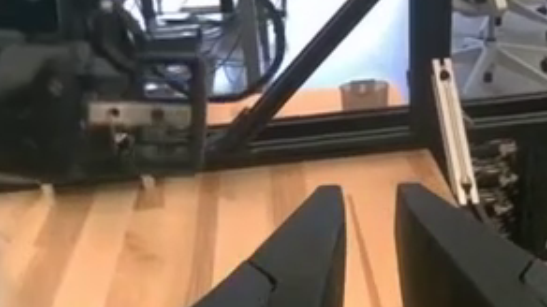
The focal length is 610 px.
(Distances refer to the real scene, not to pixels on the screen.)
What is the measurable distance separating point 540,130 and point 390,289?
0.296m

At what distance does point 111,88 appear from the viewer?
28.3 centimetres

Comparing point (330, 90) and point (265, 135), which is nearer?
point (265, 135)

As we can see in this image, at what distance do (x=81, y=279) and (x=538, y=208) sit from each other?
50.2cm

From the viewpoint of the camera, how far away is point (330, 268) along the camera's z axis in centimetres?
7.5

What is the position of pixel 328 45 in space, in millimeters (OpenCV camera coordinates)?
(56, -109, 605)

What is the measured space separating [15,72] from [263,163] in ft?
1.420

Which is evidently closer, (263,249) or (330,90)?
(263,249)

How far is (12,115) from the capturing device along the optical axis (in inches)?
9.64

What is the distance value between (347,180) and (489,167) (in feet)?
0.597

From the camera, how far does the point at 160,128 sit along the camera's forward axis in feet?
0.940

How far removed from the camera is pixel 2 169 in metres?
0.244

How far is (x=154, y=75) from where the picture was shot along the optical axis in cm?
28.8

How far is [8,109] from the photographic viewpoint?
0.799 ft

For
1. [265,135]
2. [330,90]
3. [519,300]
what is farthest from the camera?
[330,90]

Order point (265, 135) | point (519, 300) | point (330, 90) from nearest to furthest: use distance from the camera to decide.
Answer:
point (519, 300) → point (265, 135) → point (330, 90)

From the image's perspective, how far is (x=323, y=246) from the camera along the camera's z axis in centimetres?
8.0

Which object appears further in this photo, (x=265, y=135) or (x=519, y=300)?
(x=265, y=135)

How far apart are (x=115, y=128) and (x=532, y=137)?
20.63 inches

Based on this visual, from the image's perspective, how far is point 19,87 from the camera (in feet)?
0.814

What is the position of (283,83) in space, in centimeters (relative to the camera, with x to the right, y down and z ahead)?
(1.2, -7.4, 62.9)

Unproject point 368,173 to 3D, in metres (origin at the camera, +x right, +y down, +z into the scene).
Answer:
(0.100, 0.020, 0.639)

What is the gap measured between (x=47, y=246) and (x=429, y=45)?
0.418 m
